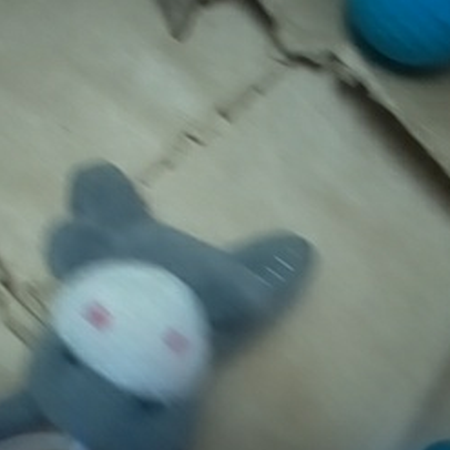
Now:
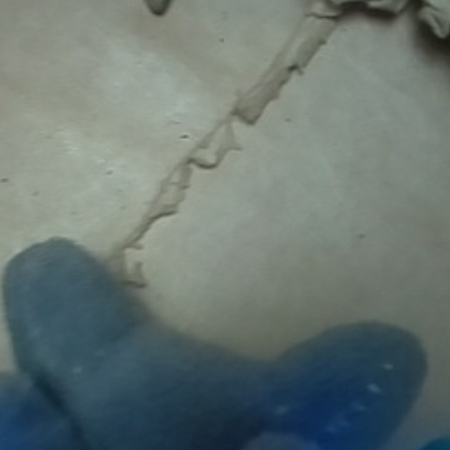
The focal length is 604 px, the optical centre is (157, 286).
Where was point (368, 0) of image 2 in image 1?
[307, 55]
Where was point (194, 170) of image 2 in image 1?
[188, 142]
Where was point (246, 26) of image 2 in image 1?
[232, 59]
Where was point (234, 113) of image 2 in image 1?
[217, 111]
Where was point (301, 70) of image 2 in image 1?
[263, 92]
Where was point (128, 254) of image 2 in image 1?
[139, 186]
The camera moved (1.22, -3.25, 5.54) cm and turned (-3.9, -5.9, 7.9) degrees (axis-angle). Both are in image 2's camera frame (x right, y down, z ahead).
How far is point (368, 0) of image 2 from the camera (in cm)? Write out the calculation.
In image 1: (307, 55)
Lens distortion: too large to triangulate
Estimated depth ≈ 10.0 cm
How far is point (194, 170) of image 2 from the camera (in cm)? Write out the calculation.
In image 1: (188, 142)
Lens distortion: small
Without the rotation = (188, 142) rotated by (3.9, 5.9, -7.9) degrees = (228, 89)
Shift in y = 89 - 170 = -81 px
Pixels from centre = 89 - 286 = -197 px
Depth = (focal length · move down - pixels from centre · move ahead) / shift = (604 · (-3.25) - (-197) · 5.54) / (-81) = (-1963 - (-1091.38)) / (-81) = -871.62 / (-81) = 10.8 cm
